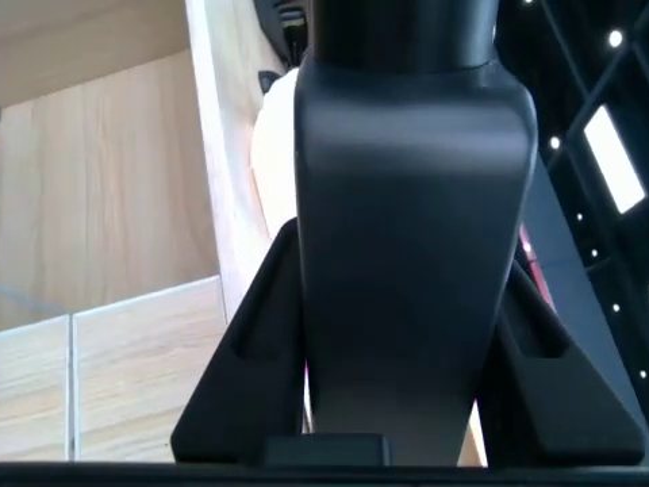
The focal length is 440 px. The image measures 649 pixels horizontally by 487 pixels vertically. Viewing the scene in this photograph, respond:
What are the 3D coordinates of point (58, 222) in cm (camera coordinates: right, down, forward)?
(-60.3, -4.8, 105.0)

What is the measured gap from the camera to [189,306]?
343 mm

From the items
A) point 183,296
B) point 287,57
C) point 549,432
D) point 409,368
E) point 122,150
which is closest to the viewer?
point 549,432

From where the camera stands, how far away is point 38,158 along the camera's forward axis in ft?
3.715

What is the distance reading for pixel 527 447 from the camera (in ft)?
0.218

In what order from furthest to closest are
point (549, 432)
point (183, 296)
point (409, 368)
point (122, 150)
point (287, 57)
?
point (122, 150), point (287, 57), point (183, 296), point (409, 368), point (549, 432)

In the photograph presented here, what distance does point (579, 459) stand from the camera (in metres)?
0.061

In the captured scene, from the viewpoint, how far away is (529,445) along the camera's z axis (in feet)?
0.216

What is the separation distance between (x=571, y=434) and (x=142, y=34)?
45.71 inches

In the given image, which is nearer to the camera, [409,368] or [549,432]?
[549,432]

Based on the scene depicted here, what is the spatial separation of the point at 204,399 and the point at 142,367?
0.973ft

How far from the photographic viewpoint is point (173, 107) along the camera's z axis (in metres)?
1.078

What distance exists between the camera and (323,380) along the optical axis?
0.290 feet

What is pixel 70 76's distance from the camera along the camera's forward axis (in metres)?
1.082

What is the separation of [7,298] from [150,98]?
0.554 meters

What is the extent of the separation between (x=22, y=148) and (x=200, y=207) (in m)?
0.554

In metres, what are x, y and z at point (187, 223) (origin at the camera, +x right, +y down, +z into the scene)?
(-0.288, -0.041, 0.962)

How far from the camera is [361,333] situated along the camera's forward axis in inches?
3.15

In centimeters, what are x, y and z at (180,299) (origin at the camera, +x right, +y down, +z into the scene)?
(-10.9, 4.3, 34.7)

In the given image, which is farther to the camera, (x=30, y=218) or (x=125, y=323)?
(x=30, y=218)

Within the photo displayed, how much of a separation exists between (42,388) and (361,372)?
14.28 inches

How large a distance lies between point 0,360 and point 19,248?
810mm
